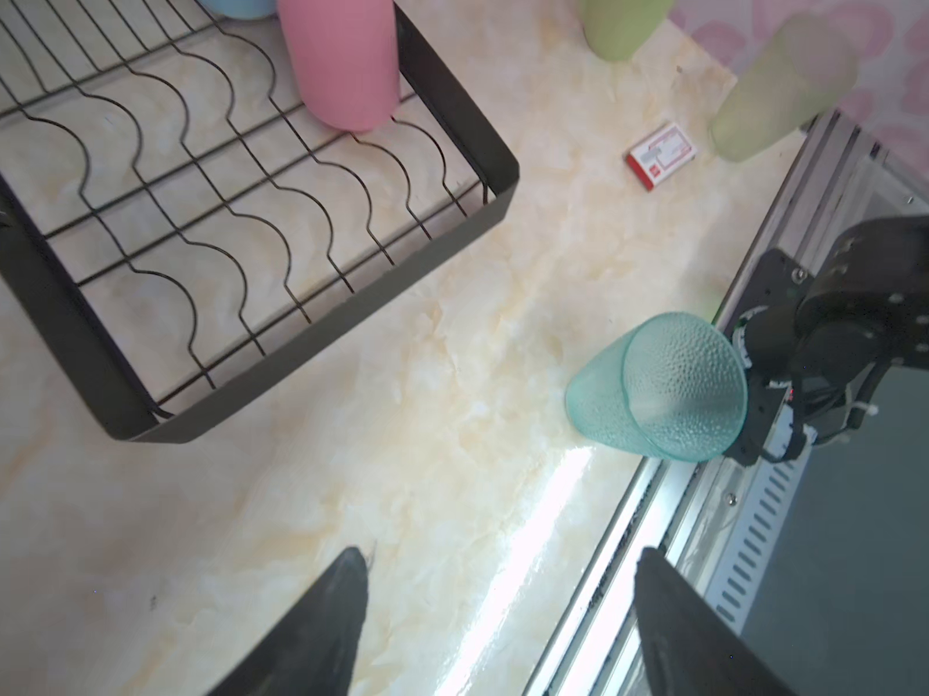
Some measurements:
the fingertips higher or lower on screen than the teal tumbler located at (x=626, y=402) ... lower
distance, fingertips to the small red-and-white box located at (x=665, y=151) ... 40.7 centimetres
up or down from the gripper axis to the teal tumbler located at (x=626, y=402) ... down
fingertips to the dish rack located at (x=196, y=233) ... 21.4 centimetres left; 3.1 centimetres up; 21.8 centimetres forward
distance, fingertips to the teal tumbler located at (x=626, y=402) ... 13.7 centimetres
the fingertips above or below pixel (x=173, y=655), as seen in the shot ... above
